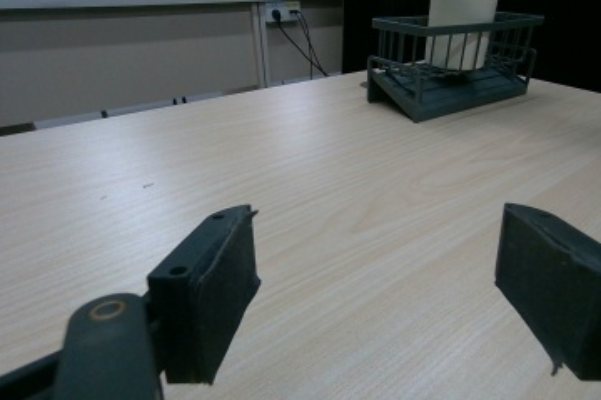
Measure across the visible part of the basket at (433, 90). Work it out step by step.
Physical span ≈ 10.6 cm
Opposite edges: (454, 26), (458, 111)
Span in pixels = √((458 - 454)² + (111 - 26)²) = 85 px
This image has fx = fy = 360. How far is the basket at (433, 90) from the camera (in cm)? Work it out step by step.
Distance from the camera = focal length · physical span / span in pixels = 360 · 10.6 / 85 = 44.9 cm
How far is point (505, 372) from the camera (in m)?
0.165
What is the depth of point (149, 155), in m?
0.347
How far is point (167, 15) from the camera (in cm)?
140.2
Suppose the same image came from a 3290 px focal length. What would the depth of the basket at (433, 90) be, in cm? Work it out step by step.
Distance from the camera = focal length · physical span / span in pixels = 3290 · 10.6 / 85 = 410.3 cm
